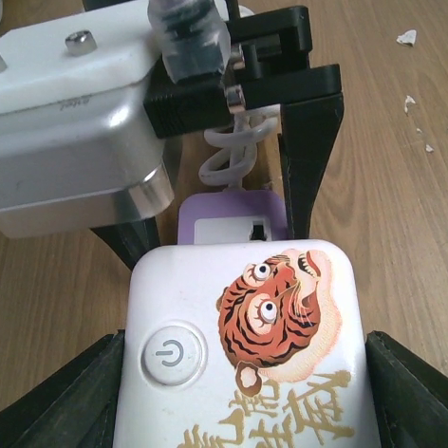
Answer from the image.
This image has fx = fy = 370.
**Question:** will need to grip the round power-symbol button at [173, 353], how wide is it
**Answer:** 13 millimetres

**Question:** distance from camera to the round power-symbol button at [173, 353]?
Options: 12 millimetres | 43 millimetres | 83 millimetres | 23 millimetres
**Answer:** 83 millimetres

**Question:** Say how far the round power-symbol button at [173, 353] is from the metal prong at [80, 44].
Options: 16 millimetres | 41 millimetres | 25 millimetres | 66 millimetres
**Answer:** 66 millimetres

